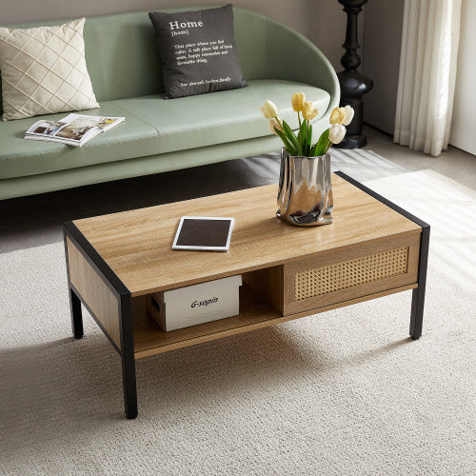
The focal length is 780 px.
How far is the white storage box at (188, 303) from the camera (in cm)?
238.9
